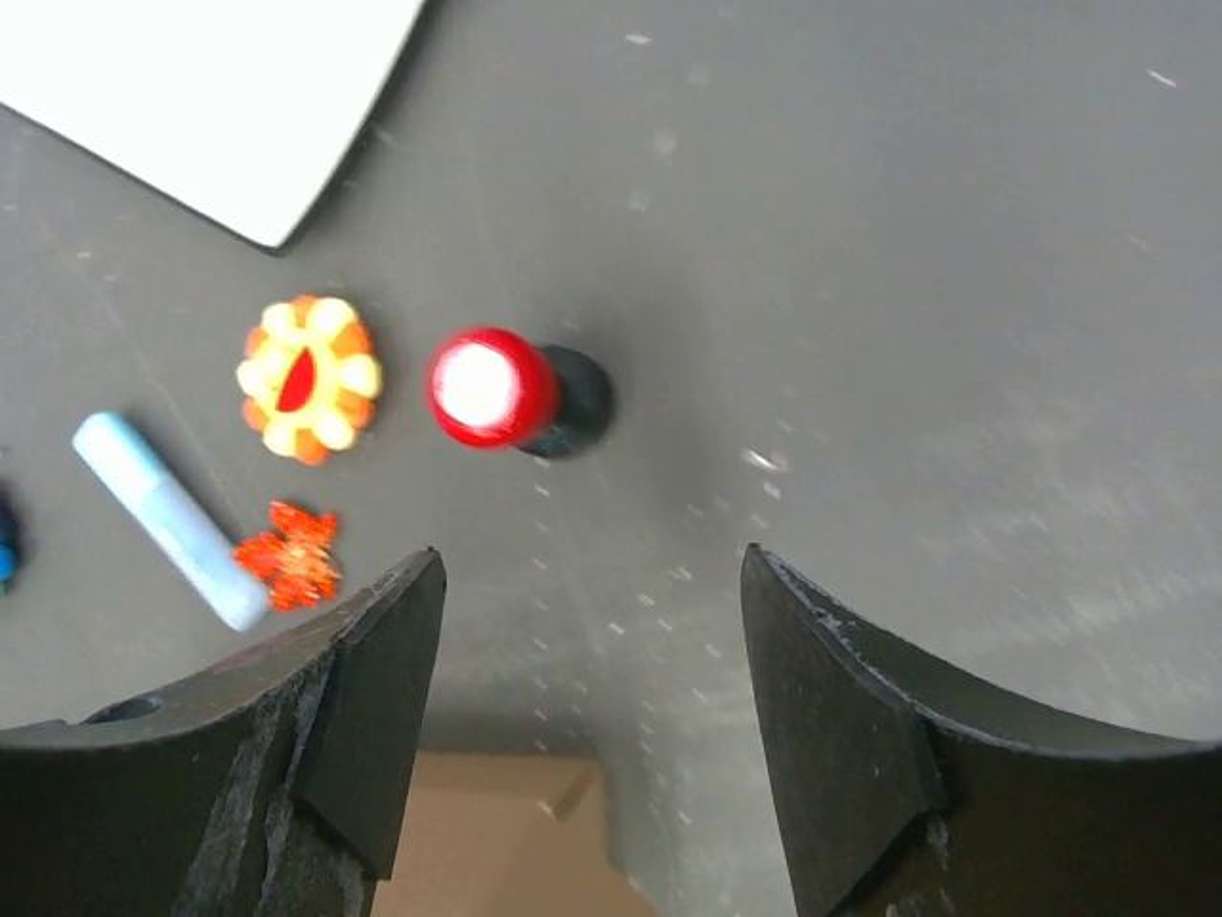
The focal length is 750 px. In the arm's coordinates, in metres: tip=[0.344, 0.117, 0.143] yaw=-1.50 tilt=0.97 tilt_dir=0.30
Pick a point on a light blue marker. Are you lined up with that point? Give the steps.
Light blue marker: at (107, 444)
Going straight down, the gripper lands at: (706, 543)
Error right in the picture ≈ -0.258 m
Error up in the picture ≈ 0.039 m
Picture right, in the arm's axes = (cos(yaw), sin(yaw)) = (cos(-1.50), sin(-1.50)) = (0.071, -0.997)
Picture up, in the arm's axes = (-sin(yaw), cos(yaw)) = (0.997, 0.071)
Move = error right * picture right + error up * picture up = -0.258 * (0.071, -0.997) + 0.039 * (0.997, 0.071) = (0.021, 0.260) m
Goal = tip + move = (0.344, 0.117) + (0.021, 0.260) = (0.365, 0.377) m
Distance to move = sqrt(0.021^2 + 0.260^2) = 0.261 m
Lined up (within 0.02 m)? 0.261 >= 0.02, so no
